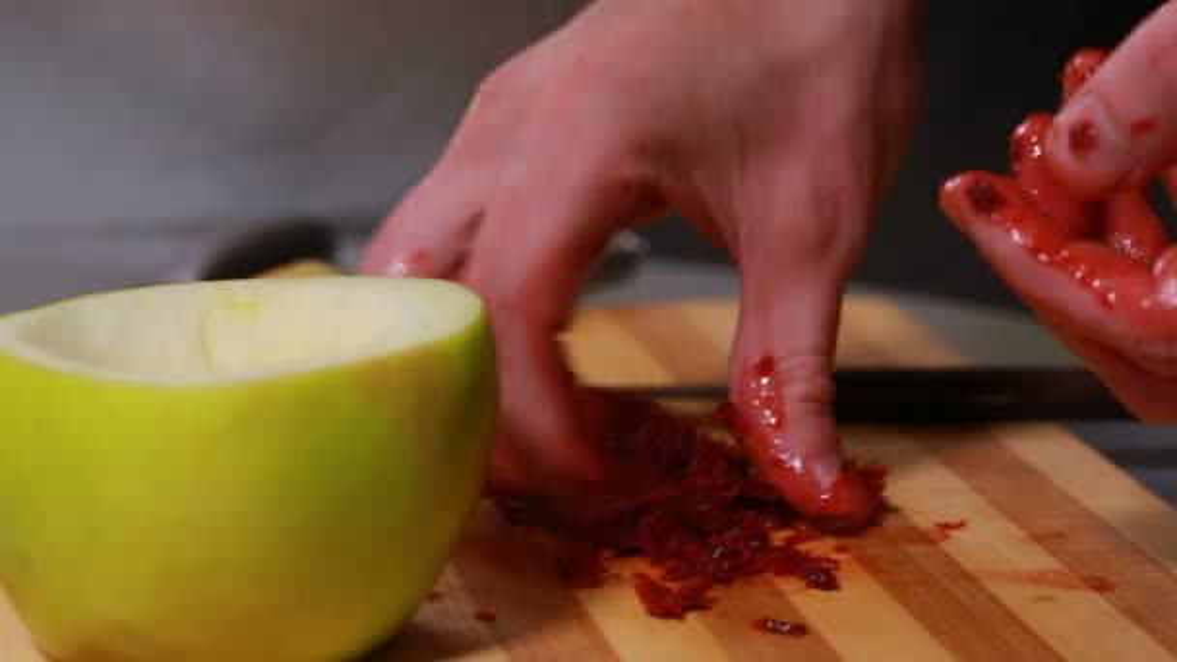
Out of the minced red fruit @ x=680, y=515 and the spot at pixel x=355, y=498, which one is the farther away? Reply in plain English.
The minced red fruit @ x=680, y=515, it's more distant.

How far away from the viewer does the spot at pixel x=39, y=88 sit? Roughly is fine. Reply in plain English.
The spot at pixel x=39, y=88 sits about 30 inches away.

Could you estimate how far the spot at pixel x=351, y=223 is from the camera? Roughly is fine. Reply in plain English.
The depth is 30 inches.

